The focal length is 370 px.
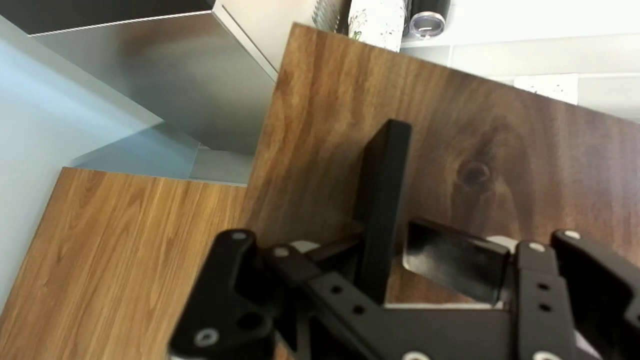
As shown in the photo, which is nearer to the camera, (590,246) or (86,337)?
(590,246)

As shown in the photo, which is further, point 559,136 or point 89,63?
point 89,63

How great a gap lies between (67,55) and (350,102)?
663 millimetres

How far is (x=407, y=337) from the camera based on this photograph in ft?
0.244

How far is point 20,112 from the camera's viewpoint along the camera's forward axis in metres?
0.675

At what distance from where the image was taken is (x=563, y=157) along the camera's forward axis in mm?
175

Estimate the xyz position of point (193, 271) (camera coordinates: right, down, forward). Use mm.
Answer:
(-192, 132, 540)

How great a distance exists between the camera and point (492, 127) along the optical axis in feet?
0.574

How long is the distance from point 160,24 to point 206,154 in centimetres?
62.3

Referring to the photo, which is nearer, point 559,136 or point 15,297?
point 559,136

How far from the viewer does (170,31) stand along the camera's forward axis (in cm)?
49.2

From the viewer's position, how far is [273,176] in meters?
0.163

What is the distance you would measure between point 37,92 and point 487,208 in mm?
838

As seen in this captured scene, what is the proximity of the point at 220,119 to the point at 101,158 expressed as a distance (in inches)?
11.68

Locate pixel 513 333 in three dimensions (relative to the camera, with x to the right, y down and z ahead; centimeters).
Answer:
(3.9, 3.2, 7.6)

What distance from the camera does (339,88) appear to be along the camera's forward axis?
172mm

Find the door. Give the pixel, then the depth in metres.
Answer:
(480,120), 0.175 metres

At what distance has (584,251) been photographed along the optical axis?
11.2cm
